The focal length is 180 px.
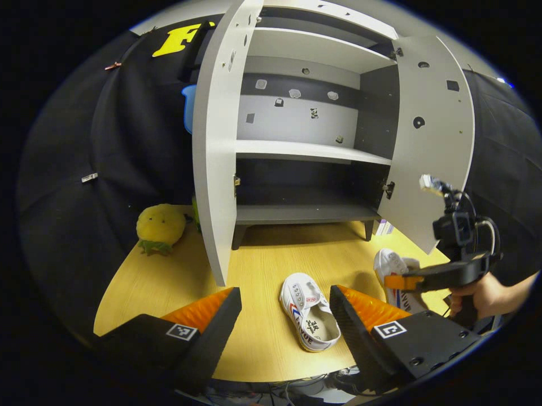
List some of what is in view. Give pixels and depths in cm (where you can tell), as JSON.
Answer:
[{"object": "yellow plush toy", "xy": [161, 228], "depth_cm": 44.6}, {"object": "shoe cabinet", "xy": [310, 146]}]

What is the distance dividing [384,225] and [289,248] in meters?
0.375

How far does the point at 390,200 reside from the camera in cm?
45.1

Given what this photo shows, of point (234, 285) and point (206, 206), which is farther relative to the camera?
point (234, 285)

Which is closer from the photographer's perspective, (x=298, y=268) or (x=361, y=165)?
(x=298, y=268)

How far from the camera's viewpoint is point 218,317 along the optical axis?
9.3cm

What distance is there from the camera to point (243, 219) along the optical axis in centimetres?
45.1

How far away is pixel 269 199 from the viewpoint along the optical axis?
56.7cm

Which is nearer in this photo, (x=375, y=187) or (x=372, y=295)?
(x=372, y=295)

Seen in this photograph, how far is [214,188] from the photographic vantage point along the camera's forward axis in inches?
8.04

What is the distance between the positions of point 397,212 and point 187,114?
33.83 inches

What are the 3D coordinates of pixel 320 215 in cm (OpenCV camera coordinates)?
(13.9, 3.9, 49.2)

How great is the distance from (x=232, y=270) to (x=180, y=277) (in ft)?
0.465

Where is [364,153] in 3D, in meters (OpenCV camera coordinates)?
(0.296, -0.181, 0.501)

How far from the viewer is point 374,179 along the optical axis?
52.9 centimetres

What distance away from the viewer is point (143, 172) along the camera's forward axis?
66.7 centimetres

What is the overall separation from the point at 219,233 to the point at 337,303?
6.88 inches

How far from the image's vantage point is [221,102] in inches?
7.17
